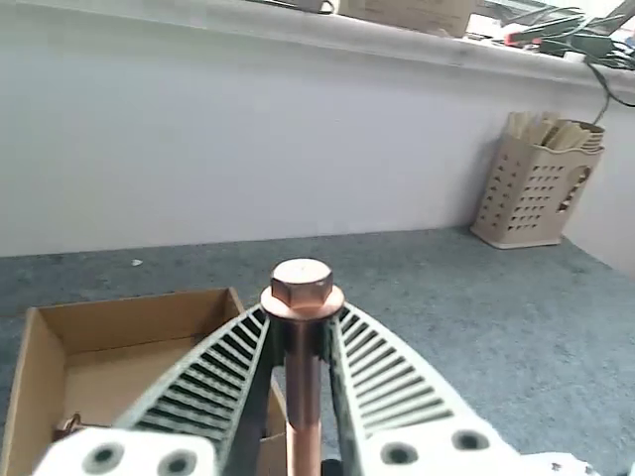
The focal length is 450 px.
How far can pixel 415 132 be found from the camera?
570mm

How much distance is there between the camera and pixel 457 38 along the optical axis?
1.648 feet

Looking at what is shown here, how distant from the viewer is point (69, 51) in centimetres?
38.3

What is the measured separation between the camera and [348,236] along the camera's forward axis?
616 mm

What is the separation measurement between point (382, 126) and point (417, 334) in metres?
0.253

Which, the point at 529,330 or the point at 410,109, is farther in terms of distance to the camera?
the point at 410,109

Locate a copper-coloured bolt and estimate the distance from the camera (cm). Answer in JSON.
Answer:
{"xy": [300, 290], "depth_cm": 11.3}

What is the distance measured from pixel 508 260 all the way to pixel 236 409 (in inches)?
24.37

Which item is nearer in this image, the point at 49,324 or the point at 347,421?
the point at 347,421

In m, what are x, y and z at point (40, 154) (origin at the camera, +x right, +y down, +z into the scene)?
(-0.256, -0.077, 0.415)

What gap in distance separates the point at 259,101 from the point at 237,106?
2.4 centimetres

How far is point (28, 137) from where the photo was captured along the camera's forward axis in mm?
404

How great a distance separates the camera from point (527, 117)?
61.4cm

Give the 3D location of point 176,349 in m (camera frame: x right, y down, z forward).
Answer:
(-0.118, 0.093, 0.375)

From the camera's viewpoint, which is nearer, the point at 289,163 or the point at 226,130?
the point at 226,130

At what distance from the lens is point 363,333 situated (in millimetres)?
107

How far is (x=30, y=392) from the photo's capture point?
268 millimetres

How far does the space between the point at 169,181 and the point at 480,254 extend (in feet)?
1.410
